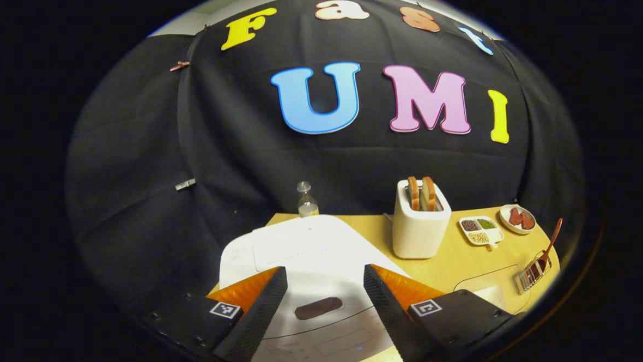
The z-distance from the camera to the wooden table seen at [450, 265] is 299 millimeters.
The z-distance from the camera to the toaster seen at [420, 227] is 326 millimeters.
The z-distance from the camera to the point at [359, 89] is 527 millimeters.
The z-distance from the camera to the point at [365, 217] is 636 millimeters.
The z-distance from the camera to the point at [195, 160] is 676 millimeters.
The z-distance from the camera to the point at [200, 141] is 657 millimeters.
